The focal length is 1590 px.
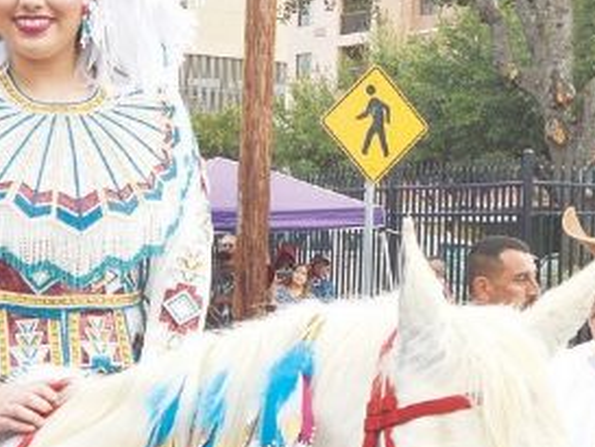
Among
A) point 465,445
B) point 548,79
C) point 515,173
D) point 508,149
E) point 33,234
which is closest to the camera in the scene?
point 465,445

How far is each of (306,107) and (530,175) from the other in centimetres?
3121

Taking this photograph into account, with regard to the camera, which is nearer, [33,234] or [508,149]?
[33,234]

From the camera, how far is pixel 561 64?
951 inches

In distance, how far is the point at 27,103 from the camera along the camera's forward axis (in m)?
3.69

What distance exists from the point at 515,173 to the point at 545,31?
7795mm

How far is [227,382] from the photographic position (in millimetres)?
2536

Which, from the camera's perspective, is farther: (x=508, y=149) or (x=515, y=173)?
(x=508, y=149)

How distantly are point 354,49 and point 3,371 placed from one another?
168ft

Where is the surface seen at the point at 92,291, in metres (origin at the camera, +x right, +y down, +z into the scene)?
(-0.46, 0.15, 3.53)

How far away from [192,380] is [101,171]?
1089mm

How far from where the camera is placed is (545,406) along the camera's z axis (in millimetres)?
2277

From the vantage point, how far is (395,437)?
2.27 metres

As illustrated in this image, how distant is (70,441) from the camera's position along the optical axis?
114 inches

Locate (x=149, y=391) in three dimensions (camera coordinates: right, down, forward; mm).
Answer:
(-255, 289, 2729)

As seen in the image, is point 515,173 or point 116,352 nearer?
point 116,352

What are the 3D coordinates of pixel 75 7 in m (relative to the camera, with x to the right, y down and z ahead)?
(-0.53, -0.51, 3.75)

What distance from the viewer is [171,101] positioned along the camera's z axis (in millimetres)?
3807

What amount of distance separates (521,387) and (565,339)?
0.28 meters

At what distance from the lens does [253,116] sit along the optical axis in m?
11.7

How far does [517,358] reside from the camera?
2.29 meters

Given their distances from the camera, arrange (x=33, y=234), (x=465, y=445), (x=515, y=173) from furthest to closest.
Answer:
(x=515, y=173), (x=33, y=234), (x=465, y=445)

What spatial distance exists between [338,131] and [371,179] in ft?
1.52
